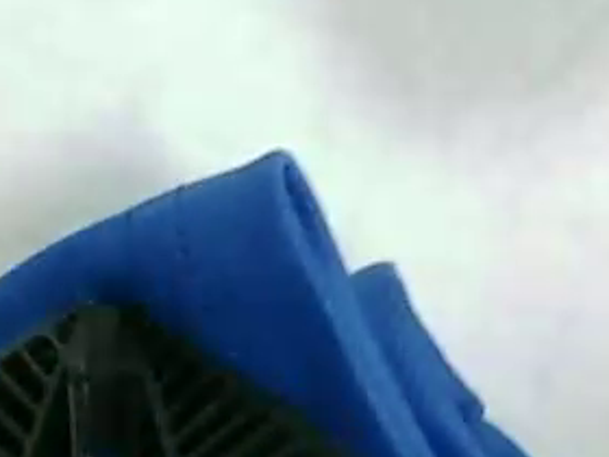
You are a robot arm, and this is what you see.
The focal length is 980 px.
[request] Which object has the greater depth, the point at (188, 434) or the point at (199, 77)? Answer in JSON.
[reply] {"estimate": "point at (199, 77)"}
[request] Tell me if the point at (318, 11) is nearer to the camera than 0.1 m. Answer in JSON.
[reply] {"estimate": false}
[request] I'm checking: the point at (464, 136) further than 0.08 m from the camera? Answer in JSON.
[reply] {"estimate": true}
